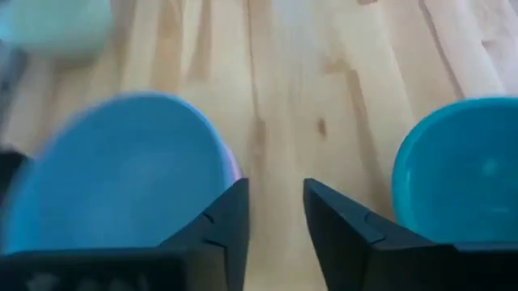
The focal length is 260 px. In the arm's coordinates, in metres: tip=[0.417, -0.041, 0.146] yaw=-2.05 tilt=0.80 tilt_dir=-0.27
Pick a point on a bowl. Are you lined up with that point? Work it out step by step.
Bowl: at (456, 174)
Spot straight below the gripper: (303, 230)
Gap right in the picture ≈ 0.132 m
Gap up in the picture ≈ 0.041 m
Picture right, in the arm's axes = (cos(yaw), sin(yaw)) = (cos(-2.05), sin(-2.05)) = (-0.461, -0.887)
Picture up, in the arm's axes = (-sin(yaw), cos(yaw)) = (0.887, -0.461)
Move = gap right × picture right + gap up × picture up = 0.132 × (-0.461, -0.887) + 0.041 × (0.887, -0.461) = (-0.024, -0.136) m
Target = tip + move = (0.417, -0.041) + (-0.024, -0.136) = (0.393, -0.177) m
Length of the move = √((-0.024)² + (-0.136)²) = 0.138 m
Lined up (within 0.02 m)? 0.138 ≥ 0.02, so no
